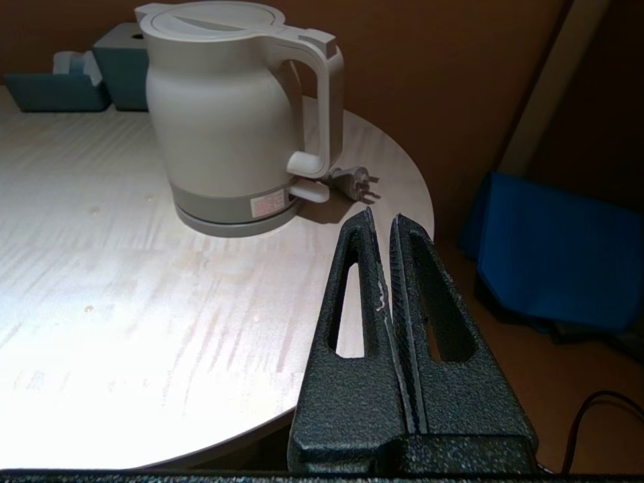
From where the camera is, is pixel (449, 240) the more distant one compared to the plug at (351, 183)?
Yes
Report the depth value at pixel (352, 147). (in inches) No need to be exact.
The camera is 22 in from pixel (352, 147).
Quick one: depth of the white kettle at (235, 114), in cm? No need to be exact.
Roughly 35 cm.
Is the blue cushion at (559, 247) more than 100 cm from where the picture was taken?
No
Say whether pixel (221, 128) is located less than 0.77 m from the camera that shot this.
Yes
